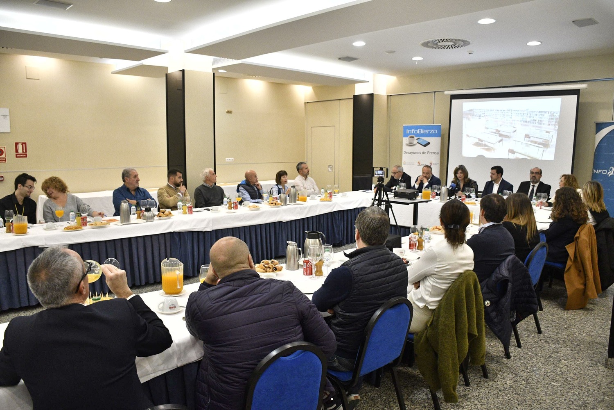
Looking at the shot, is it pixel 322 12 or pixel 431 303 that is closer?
pixel 431 303

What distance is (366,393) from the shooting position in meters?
2.73

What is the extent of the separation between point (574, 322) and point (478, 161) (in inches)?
196

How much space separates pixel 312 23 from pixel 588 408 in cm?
390

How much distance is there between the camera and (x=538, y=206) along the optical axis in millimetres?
5617

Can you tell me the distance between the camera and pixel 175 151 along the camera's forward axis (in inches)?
269

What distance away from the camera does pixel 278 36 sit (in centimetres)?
505

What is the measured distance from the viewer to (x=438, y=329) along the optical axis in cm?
240

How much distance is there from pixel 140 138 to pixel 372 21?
5.63 meters

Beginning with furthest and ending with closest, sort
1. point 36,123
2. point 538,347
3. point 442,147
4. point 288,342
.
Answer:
point 442,147 → point 36,123 → point 538,347 → point 288,342

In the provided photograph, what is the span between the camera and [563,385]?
286 centimetres

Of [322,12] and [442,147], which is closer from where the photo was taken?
[322,12]

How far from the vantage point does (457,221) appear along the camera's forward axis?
8.30 feet

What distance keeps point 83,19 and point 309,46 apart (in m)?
2.96

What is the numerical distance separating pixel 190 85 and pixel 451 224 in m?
5.16

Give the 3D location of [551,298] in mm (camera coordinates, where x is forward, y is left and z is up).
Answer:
(4488, -2484, -944)

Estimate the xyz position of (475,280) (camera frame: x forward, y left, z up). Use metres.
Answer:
(2.44, -0.93, -0.41)

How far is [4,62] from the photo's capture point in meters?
6.99

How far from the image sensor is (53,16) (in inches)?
199

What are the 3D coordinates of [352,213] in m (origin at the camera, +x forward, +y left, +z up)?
(6.49, -0.66, -0.13)

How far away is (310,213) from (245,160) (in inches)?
182

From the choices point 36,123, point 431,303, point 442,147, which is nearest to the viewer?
point 431,303

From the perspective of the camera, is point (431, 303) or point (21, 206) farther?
point (21, 206)
